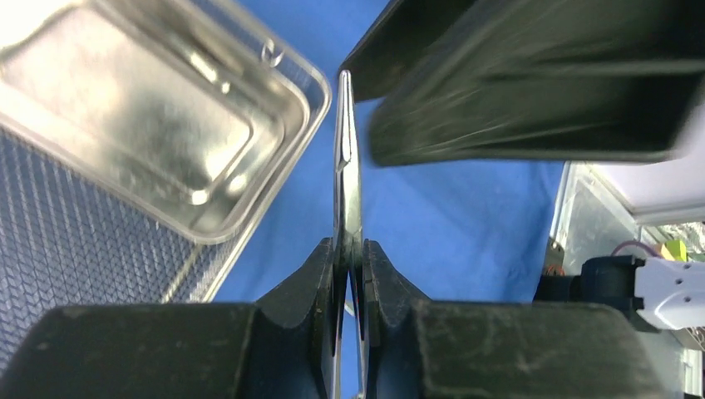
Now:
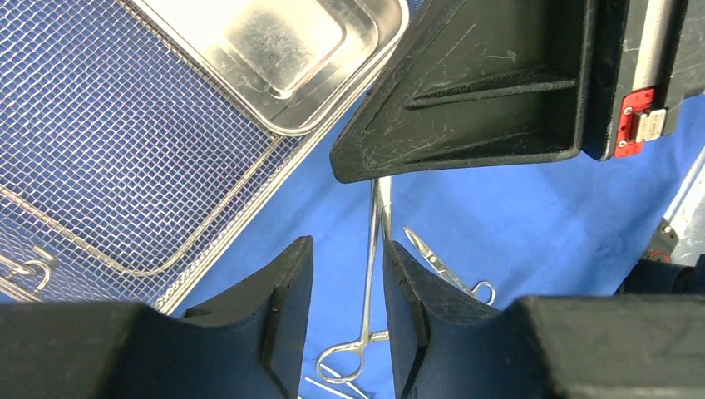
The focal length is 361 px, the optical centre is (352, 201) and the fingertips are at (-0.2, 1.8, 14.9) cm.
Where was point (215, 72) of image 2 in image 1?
[127, 191]
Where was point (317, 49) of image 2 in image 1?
[227, 149]
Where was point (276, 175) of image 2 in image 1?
[207, 287]
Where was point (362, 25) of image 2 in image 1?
[268, 121]
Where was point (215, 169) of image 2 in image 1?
[130, 298]
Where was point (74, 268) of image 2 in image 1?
out of view
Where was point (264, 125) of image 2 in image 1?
[183, 237]
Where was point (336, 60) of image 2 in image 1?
[247, 156]
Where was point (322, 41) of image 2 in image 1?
[231, 141]
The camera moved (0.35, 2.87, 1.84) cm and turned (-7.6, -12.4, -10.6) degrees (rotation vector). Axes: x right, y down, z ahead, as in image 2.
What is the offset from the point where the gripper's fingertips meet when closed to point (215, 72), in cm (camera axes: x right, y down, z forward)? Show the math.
Match in image 1: (127, 191)
Lens distortion: small
With the camera's turn undone = (127, 191) rotated by (7.6, 12.4, 10.6) degrees = (230, 115)
Disparity in y = 115 - 72 = 43 px
Pixels from centre = 115 - 201 = -86 px
Depth = (focal length * move down - pixels from centre * move ahead) / disparity = (361 * 2.87 - (-86) * 1.84) / 43 = (1036.07 - (-158.24)) / 43 = 1194.31 / 43 = 27.8 cm
Right of the camera = (x - centre x) * depth / focal length = (215 - 352) * 27.8 / 361 = -10.6 cm
Down from the camera = (y - centre y) * depth / focal length = (72 - 201) * 27.8 / 361 = -9.9 cm
From the fingertips = (right, down, depth) - fingertips = (-10.6, -9.9, 27.8) - (-0.2, 1.8, 14.9) = (-10.4, -11.7, 12.9) cm
Would the fingertips close on that exact spot? no
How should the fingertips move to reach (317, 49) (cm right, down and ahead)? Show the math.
Match in image 1: (227, 149)
Lens distortion: small
With the camera's turn undone = (227, 149) rotated by (7.6, 12.4, 10.6) degrees = (322, 88)
Disparity in y = 88 - 49 = 39 px
Pixels from centre = 88 - 201 = -113 px
Depth = (focal length * move down - pixels from centre * move ahead) / disparity = (361 * 2.87 - (-113) * 1.84) / 39 = (1036.07 - (-207.92)) / 39 = 1243.99 / 39 = 31.9 cm
Right of the camera: about -3.1 cm
Down from the camera: about -13.6 cm
From the fingertips = (right, down, depth) - fingertips = (-3.1, -13.6, 31.9) - (-0.2, 1.8, 14.9) = (-2.9, -15.4, 17.0) cm
Would the fingertips close on that exact spot? no
